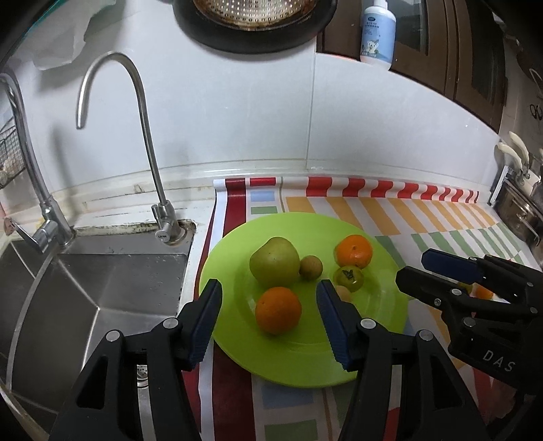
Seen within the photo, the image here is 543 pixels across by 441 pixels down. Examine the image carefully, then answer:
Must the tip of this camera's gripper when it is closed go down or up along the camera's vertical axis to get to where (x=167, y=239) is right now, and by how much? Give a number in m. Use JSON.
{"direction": "up", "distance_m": 0.023}

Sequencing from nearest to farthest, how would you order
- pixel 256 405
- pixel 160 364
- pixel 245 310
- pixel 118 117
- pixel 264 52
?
1. pixel 160 364
2. pixel 256 405
3. pixel 245 310
4. pixel 264 52
5. pixel 118 117

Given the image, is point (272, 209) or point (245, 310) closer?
point (245, 310)

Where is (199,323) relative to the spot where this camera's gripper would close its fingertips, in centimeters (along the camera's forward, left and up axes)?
(-5.1, 3.0, -0.5)

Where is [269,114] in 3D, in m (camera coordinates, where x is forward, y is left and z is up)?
(0.285, 0.000, 0.178)

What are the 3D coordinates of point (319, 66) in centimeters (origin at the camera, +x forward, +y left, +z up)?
(23.4, -7.5, 24.6)

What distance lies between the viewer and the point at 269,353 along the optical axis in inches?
5.84

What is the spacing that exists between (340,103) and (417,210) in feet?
0.852

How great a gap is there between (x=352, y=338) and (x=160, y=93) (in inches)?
14.31

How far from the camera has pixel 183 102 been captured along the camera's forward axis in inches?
10.05

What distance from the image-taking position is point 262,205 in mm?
339

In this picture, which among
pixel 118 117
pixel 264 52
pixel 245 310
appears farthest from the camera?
pixel 118 117

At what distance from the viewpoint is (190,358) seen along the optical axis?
0.063 m

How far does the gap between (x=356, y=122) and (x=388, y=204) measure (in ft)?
0.549

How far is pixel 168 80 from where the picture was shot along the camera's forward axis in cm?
22.6

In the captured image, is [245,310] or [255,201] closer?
[245,310]

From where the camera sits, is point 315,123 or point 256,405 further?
point 315,123

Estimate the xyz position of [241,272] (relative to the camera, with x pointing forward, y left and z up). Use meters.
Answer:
(0.218, 0.029, -0.045)

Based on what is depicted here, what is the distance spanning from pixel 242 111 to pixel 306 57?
0.132 meters

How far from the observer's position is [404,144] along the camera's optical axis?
32.3 cm

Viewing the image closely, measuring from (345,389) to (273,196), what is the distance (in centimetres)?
29.8

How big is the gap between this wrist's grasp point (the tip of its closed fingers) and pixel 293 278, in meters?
0.074

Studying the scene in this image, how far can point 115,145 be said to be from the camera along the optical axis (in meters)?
0.276

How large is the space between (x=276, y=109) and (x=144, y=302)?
1.073 ft

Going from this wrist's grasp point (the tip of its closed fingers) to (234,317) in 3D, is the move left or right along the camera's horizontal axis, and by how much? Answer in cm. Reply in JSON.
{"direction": "left", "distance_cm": 3.1}

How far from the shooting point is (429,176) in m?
0.368

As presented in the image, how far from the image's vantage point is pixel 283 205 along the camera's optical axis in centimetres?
34.0
